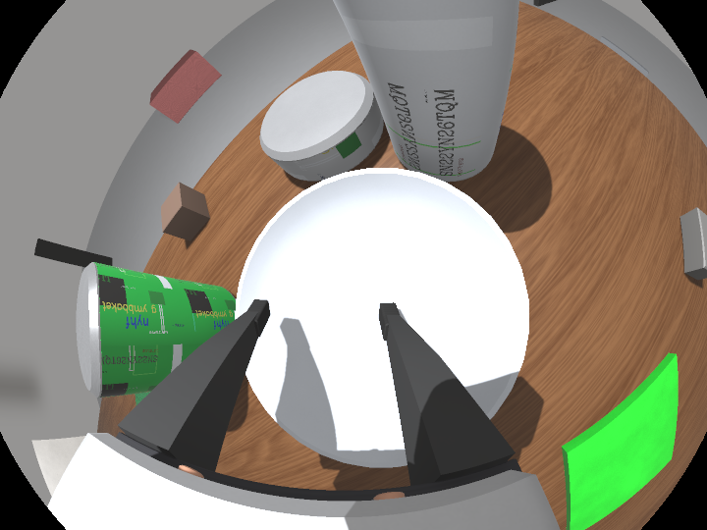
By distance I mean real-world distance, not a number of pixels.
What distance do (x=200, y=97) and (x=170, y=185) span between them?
3.467 ft

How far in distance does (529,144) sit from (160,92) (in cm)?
269.8

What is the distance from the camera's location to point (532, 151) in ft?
0.377

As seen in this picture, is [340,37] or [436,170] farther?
[340,37]

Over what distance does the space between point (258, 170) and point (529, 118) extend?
0.217 m

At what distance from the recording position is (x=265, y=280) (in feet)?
0.435

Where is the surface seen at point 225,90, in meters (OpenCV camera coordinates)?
(-1.069, -1.454, 1.464)

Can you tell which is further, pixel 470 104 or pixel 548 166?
pixel 548 166

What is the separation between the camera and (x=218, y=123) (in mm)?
1343

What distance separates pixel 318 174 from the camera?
0.483 feet

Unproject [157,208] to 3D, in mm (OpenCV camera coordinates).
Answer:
(-1528, -440, 1431)

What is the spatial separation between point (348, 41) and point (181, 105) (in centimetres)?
170.6

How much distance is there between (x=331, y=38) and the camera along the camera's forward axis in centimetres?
116.7

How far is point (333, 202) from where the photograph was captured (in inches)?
4.96

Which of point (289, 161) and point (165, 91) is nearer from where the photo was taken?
point (289, 161)

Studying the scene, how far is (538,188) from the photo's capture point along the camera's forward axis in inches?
4.38

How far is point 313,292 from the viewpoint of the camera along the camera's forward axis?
0.141 m
